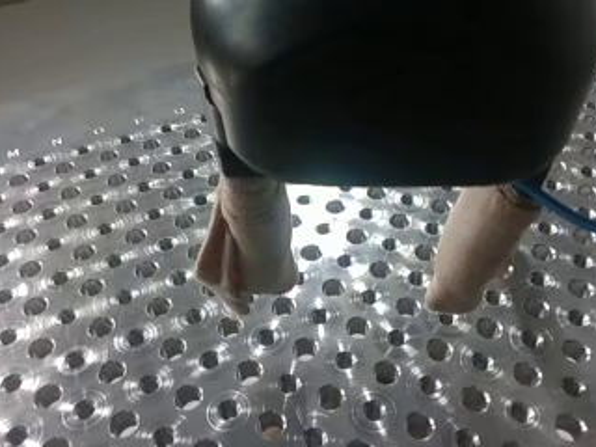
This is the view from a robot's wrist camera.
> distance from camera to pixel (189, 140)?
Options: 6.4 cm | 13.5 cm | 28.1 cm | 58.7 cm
28.1 cm
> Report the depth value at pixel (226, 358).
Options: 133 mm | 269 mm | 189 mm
189 mm
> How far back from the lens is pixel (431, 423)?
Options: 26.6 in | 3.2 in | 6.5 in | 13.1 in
6.5 in
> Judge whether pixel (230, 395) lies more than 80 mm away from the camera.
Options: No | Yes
Yes
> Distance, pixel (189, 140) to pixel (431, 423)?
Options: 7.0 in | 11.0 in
7.0 in
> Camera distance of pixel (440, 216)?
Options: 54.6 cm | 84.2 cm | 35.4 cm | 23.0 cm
23.0 cm
